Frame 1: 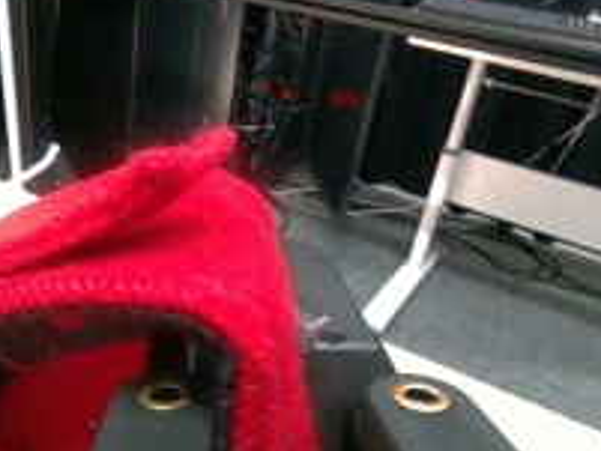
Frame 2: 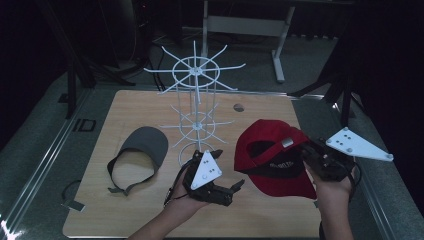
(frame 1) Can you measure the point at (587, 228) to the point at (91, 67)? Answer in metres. 1.35m.
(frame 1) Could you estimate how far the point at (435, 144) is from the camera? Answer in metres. 2.27m.
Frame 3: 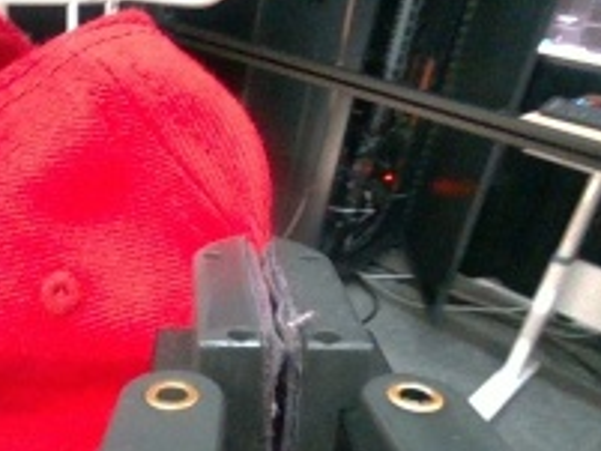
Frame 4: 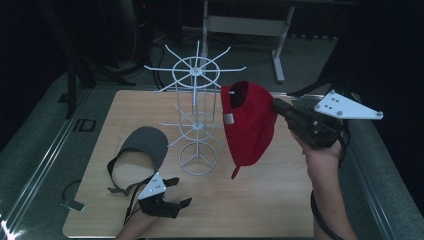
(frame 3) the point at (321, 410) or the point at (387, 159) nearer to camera The point at (321, 410).
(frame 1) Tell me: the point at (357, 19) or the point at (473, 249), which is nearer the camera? The point at (357, 19).
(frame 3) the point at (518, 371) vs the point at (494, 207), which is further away The point at (494, 207).
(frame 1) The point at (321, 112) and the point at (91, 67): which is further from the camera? The point at (321, 112).
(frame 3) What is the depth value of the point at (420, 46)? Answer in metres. 2.15m.
